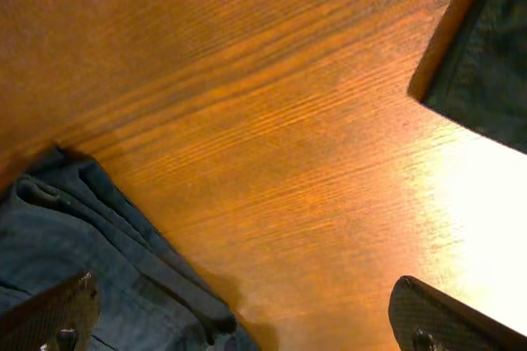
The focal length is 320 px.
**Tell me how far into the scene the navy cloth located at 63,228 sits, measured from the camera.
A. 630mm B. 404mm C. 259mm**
C. 259mm

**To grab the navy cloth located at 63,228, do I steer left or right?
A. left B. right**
A. left

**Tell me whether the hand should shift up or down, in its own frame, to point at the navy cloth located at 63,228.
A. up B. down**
B. down

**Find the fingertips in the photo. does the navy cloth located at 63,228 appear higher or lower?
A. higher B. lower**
A. higher

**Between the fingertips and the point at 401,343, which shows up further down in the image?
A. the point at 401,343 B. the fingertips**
A. the point at 401,343

